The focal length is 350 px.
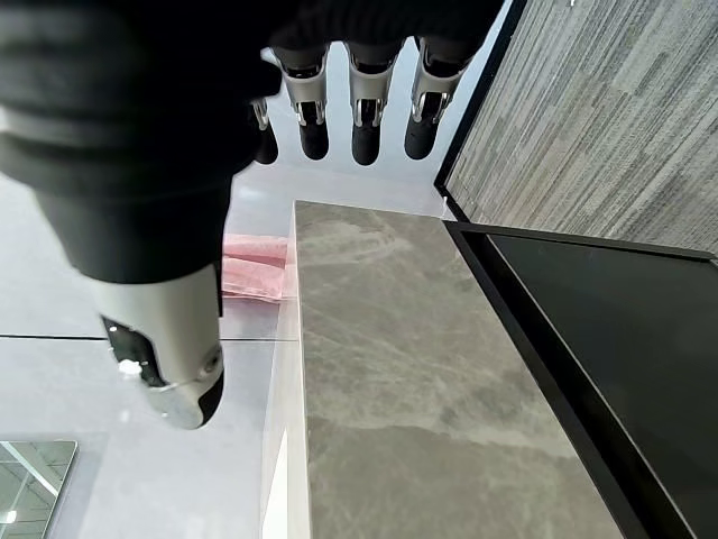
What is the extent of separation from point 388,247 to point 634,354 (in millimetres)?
187

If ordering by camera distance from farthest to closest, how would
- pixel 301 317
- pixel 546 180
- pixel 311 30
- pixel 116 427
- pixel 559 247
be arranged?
pixel 546 180 > pixel 116 427 > pixel 559 247 > pixel 301 317 > pixel 311 30

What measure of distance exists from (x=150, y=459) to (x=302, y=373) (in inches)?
23.32

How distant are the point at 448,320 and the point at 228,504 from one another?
1.797 feet

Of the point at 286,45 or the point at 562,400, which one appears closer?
the point at 286,45

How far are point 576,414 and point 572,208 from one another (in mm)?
946

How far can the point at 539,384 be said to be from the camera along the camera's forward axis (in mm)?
205

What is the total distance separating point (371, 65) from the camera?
12.9 centimetres

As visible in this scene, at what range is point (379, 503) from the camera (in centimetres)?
13.5

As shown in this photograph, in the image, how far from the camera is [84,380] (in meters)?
0.69

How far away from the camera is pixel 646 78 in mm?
782

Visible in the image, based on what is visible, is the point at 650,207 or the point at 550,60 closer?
the point at 650,207

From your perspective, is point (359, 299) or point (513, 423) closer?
point (513, 423)

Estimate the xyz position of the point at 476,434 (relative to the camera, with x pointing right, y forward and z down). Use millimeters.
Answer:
(64, 170, 71)

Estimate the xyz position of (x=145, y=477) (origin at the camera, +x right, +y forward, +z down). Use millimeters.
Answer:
(-326, 586, 318)

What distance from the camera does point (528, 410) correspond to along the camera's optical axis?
0.19 m

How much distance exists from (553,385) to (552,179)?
1.04 m

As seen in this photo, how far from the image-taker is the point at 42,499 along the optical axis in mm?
527

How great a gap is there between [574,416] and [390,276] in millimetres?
132

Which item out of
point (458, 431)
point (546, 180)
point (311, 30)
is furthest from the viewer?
point (546, 180)

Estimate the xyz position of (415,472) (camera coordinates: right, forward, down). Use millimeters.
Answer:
(30, 149, 78)

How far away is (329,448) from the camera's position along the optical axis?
144 millimetres

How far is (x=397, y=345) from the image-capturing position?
0.655 ft
